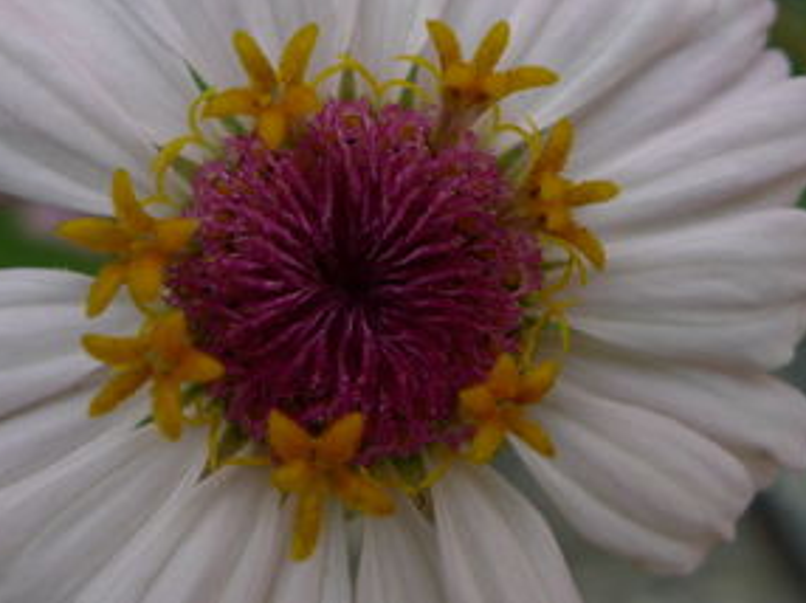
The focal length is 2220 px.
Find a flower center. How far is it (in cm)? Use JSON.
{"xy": [348, 274], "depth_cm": 14.6}
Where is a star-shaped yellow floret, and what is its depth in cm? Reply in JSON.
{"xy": [565, 195], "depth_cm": 14.0}
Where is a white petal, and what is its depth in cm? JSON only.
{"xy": [15, 71], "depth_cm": 13.8}
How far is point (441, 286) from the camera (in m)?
0.145
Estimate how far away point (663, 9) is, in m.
0.142
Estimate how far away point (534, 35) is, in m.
0.144
